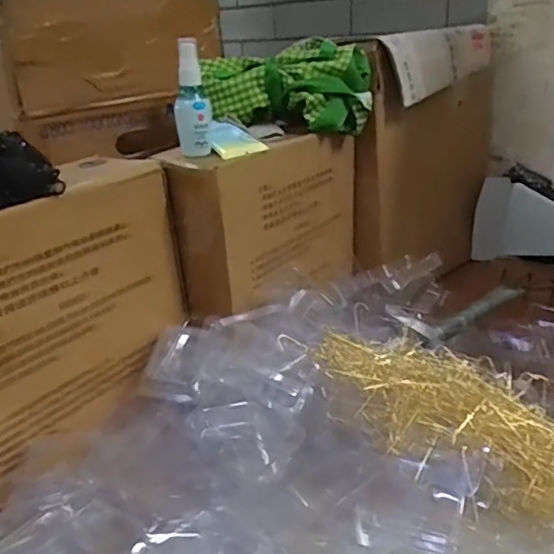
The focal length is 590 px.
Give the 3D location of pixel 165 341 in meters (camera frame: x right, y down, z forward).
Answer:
(-0.124, 0.072, 0.656)

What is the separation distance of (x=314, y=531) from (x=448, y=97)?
66.8 centimetres

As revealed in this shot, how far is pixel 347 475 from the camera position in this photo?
0.511m

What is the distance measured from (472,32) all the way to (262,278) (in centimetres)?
54.1

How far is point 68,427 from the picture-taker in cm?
59.9

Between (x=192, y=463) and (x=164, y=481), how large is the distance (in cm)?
3.1

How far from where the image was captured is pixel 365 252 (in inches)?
33.82

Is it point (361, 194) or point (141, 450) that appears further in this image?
point (361, 194)

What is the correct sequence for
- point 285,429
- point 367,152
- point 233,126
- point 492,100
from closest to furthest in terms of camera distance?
point 285,429 < point 233,126 < point 367,152 < point 492,100

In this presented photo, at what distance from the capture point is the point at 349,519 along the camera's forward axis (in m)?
0.493

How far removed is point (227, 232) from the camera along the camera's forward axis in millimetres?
635

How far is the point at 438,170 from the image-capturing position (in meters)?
0.930

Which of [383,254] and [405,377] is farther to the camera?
[383,254]

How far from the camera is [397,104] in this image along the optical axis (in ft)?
2.617

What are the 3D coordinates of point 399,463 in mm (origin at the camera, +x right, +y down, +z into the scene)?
(105, 159, 501)

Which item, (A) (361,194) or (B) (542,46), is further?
(B) (542,46)

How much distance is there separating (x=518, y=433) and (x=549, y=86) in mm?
698

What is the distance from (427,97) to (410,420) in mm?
503

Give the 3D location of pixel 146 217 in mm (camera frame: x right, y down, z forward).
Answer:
(-140, -64, 626)

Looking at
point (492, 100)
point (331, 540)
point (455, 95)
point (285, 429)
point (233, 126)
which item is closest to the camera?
point (331, 540)

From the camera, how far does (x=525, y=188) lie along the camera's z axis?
0.997 metres

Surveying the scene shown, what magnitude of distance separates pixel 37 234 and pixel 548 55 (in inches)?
32.82

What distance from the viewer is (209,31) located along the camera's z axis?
2.865 ft
